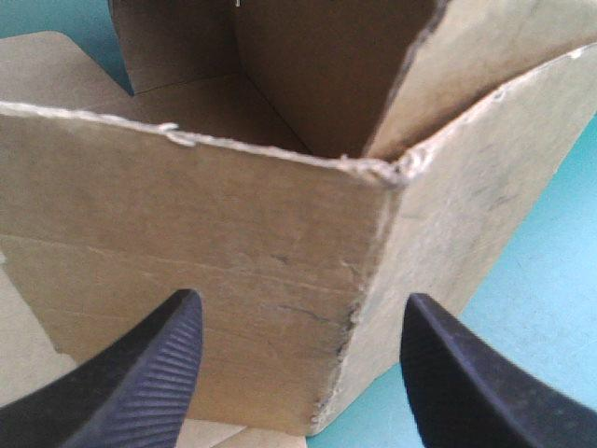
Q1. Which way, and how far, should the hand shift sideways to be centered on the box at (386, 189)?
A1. right: 0.017 metres

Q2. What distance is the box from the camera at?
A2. 0.097 metres

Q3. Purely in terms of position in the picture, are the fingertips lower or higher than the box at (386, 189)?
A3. lower

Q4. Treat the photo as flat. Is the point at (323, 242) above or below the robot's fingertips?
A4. above

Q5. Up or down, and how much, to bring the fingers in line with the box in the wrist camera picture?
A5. up: 0.042 metres

